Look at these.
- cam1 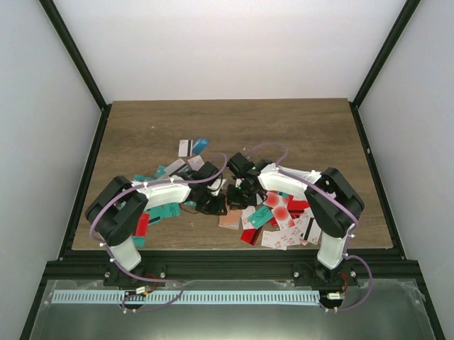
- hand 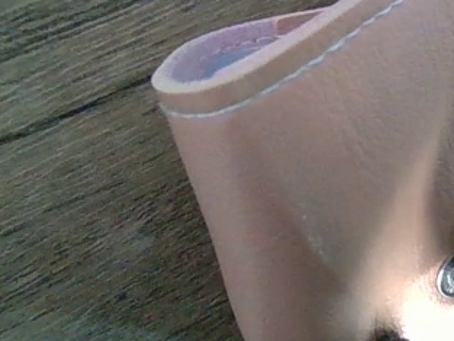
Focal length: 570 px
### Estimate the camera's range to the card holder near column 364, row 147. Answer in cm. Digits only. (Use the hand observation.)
7.1

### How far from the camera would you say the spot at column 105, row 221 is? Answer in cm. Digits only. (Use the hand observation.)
8.4

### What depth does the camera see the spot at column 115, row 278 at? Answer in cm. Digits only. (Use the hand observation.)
8.7

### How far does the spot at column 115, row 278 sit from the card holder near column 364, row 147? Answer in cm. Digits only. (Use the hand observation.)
4.2

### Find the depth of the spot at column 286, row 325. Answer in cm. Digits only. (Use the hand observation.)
7.5

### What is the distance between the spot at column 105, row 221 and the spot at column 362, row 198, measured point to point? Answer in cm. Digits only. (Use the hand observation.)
3.6

